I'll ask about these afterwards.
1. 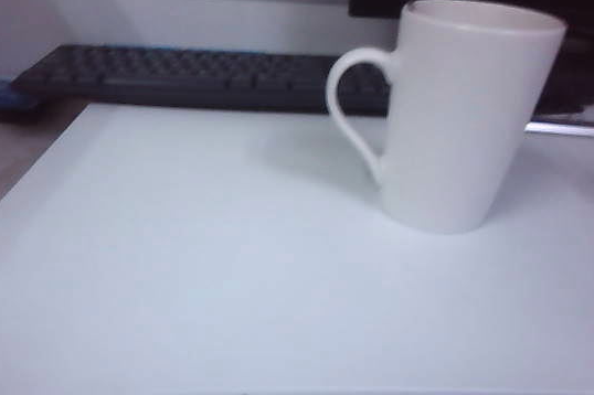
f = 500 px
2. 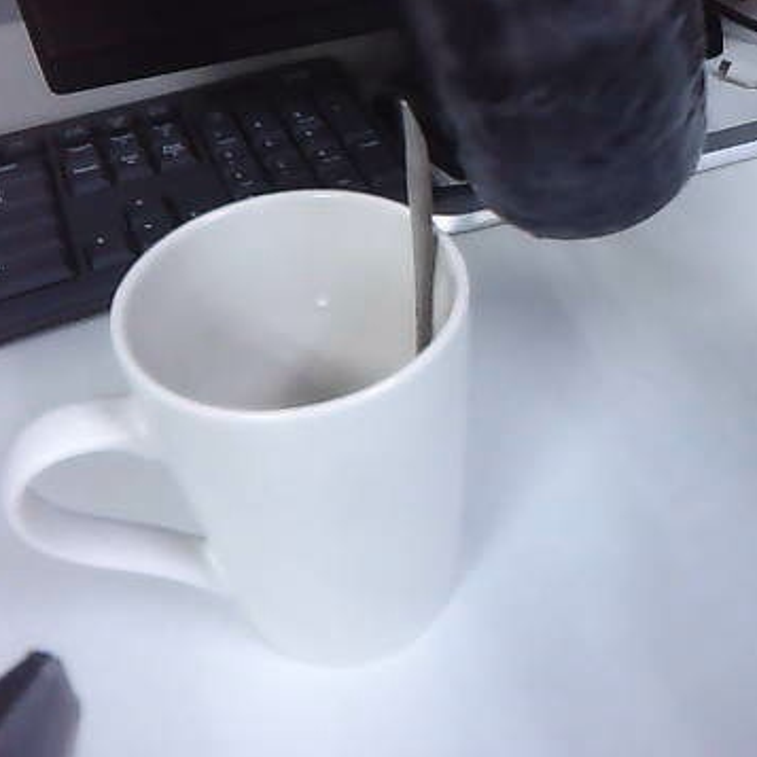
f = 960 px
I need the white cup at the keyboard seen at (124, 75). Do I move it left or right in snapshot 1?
left
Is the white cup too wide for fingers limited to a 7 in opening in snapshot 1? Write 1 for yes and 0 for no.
0
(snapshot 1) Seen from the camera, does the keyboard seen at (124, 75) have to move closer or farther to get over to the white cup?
closer
